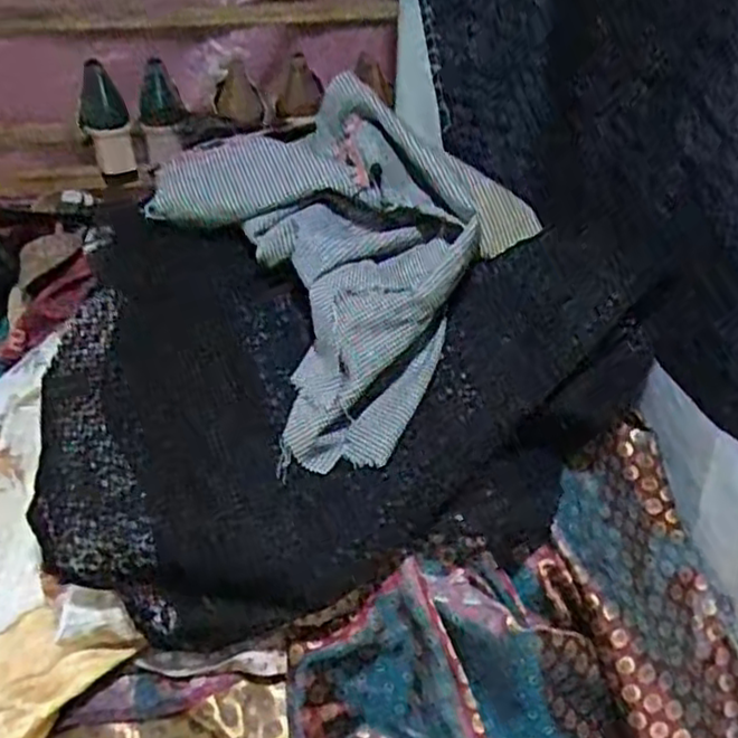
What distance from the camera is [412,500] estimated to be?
615 mm

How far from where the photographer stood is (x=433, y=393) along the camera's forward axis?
24.94 inches

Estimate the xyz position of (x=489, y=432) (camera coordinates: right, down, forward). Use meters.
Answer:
(0.098, 0.052, 0.628)

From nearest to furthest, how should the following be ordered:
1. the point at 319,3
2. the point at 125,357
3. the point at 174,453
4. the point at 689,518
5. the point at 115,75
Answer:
the point at 174,453 < the point at 125,357 < the point at 689,518 < the point at 319,3 < the point at 115,75

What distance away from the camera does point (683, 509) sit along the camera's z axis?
0.839 metres

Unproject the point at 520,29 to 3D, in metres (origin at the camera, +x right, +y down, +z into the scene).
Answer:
(0.197, -0.441, 1.000)

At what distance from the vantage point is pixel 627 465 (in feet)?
2.611

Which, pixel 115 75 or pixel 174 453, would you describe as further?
pixel 115 75

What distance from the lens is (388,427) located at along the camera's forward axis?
615 millimetres

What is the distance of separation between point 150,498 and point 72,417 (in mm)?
131

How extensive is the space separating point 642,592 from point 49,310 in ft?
2.711

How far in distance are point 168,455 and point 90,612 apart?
0.151 metres

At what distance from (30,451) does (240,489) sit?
338 mm

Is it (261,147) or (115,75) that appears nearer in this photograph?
(261,147)

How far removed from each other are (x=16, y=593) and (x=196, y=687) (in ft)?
0.781

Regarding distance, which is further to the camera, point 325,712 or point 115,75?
point 115,75

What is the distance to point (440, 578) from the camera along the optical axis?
65.8 cm

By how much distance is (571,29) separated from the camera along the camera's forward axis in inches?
37.05

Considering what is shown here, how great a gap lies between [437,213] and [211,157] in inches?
9.59

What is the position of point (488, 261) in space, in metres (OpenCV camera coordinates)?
(0.105, -0.096, 0.681)

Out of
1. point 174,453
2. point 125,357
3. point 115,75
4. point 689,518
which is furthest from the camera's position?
point 115,75

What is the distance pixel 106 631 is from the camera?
664mm

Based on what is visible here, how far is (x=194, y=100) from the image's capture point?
4.758 feet
